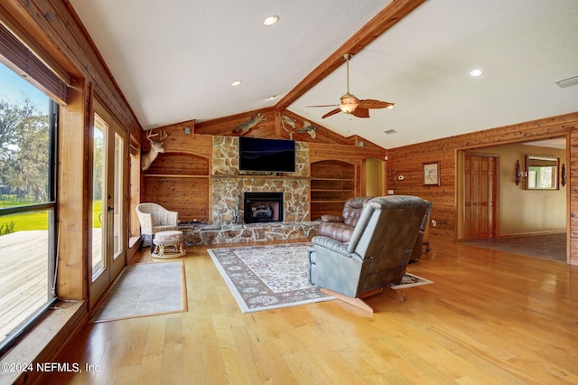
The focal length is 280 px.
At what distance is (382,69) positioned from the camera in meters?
4.83

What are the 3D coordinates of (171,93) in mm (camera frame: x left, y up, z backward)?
(1819, 1526, -4348)

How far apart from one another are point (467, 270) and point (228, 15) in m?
4.73

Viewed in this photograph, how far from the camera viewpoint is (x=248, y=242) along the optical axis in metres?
6.65

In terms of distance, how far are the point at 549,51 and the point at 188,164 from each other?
285 inches

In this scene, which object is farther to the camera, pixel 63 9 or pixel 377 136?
pixel 377 136

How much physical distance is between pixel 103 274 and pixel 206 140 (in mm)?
4482

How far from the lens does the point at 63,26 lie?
78.2 inches

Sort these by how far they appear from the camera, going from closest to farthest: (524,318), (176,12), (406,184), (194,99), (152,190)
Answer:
(176,12), (524,318), (194,99), (152,190), (406,184)

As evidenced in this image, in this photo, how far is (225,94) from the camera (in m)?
5.21

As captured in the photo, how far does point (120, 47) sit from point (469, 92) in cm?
543

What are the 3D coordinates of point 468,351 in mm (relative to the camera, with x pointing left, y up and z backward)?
(-1380, -1220, -2168)

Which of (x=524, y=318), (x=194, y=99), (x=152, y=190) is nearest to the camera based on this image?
(x=524, y=318)

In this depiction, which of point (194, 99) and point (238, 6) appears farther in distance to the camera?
point (194, 99)

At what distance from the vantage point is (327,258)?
322 centimetres

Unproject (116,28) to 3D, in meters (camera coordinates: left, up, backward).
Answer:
(1.45, 1.37, -2.36)

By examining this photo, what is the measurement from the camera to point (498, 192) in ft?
25.2

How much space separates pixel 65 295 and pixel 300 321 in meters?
2.07

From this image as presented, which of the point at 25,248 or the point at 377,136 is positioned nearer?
the point at 25,248

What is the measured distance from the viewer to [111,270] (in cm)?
355

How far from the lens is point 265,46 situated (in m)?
3.50

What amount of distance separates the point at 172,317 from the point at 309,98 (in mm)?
5529

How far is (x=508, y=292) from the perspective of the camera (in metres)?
3.44
